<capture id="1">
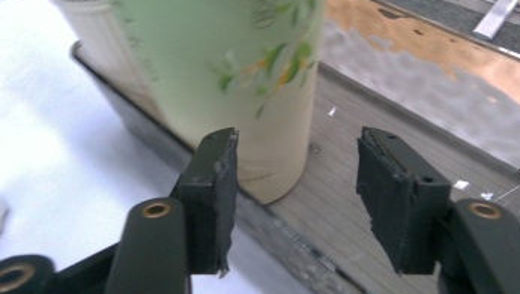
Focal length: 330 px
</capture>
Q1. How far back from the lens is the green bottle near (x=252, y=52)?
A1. 4.0 inches.

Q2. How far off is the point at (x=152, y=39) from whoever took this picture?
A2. 3.9 inches.

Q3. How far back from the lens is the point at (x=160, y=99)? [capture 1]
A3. 5.4 inches.

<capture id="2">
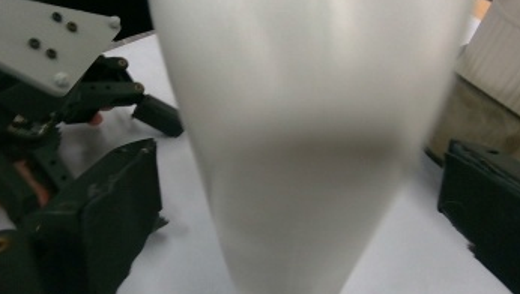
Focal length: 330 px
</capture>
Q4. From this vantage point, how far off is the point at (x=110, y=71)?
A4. 9.3 inches.

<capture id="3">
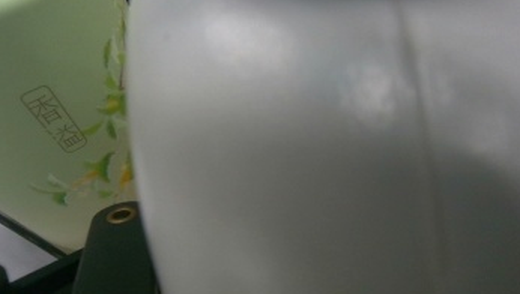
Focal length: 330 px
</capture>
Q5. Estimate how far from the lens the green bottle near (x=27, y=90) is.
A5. 3.3 inches.

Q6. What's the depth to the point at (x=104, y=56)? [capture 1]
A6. 6.6 inches.

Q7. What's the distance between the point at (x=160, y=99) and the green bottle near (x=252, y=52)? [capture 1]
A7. 2.1 inches.

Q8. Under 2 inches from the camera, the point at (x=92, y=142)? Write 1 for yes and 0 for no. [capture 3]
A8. 0

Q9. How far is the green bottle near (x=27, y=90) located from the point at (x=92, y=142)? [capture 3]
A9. 1.0 inches.

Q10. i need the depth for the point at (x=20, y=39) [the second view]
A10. 5.7 inches.

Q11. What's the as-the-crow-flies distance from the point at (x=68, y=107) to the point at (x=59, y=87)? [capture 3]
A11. 0.3 inches.

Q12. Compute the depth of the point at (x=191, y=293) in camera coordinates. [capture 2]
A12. 7.9 inches.

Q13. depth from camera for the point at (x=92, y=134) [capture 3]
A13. 4.1 inches.

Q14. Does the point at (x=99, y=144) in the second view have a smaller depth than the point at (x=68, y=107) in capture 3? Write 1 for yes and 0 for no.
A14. 0

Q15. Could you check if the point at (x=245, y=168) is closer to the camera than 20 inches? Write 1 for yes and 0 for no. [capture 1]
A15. 1

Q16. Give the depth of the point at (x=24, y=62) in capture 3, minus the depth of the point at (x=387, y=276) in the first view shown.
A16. -4.2 inches.

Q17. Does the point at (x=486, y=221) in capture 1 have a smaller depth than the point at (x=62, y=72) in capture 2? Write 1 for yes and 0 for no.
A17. 1

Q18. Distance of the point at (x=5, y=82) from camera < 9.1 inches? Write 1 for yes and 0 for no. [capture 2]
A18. 1

